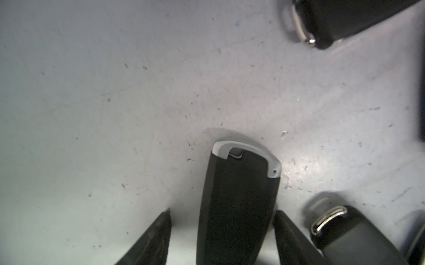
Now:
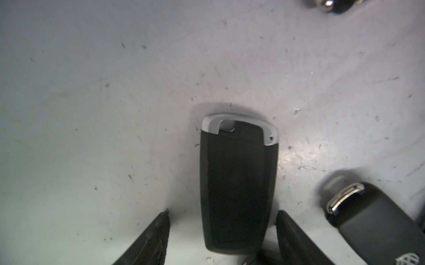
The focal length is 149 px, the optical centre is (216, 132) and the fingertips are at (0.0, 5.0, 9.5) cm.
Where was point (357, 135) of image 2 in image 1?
[341, 159]
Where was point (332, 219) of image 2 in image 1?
[316, 241]
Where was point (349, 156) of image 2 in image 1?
[334, 178]
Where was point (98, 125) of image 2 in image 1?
[97, 136]
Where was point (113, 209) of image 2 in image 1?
[105, 216]
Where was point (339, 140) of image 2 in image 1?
[324, 163]
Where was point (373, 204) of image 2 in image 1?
[356, 228]
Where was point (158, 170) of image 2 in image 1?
[150, 181]
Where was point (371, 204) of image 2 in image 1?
[353, 228]
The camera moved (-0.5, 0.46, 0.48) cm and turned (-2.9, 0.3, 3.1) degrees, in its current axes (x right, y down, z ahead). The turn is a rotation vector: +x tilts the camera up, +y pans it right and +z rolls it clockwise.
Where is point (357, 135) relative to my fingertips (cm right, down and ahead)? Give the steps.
Match in image 1: (341, 159)
Lens distortion: small
Corrected for the turn = (341, 159) rotated by (2.9, -0.3, -3.1) degrees = (340, 144)
Disparity in x = 340 − 357 = -17 px
Pixels from centre = 340 − 216 = 124 px
Depth = (focal length × move right − pixels from centre × move ahead) ÷ disparity = (149 × (-0.5) − 124 × 0.48) ÷ (-17) = (-74.5 − 59.52) ÷ (-17) = -134.02 ÷ (-17) = 7.9 cm
Right of the camera = (x − centre x) × depth ÷ focal length = (357 − 216) × 7.9 ÷ 149 = 7.5 cm
Down from the camera = (y − centre y) × depth ÷ focal length = (135 − 132) × 7.9 ÷ 149 = 0.2 cm
Offset = (right, down, depth) − fingertips = (7.5, 0.2, 7.9) − (0.0, 5.0, 9.5) = (7.5, -4.8, -1.6) cm
Between the fingers? no
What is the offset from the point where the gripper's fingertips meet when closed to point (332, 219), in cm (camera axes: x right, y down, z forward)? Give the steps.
Match in image 1: (316, 241)
Lens distortion: small
Corrected for the turn = (316, 241) rotated by (2.9, -0.3, -3.1) degrees = (317, 224)
Disparity in x = 317 − 332 = -15 px
Pixels from centre = 317 − 216 = 101 px
Depth = (focal length × move right − pixels from centre × move ahead) ÷ disparity = (149 × (-0.5) − 101 × 0.48) ÷ (-15) = (-74.5 − 48.48) ÷ (-15) = -122.98 ÷ (-15) = 8.2 cm
Right of the camera ≈ 6.4 cm
Down from the camera ≈ 4.5 cm
Offset = (right, down, depth) − fingertips = (6.4, 4.5, 8.2) − (0.0, 5.0, 9.5) = (6.4, -0.5, -1.3) cm
Between the fingers? no
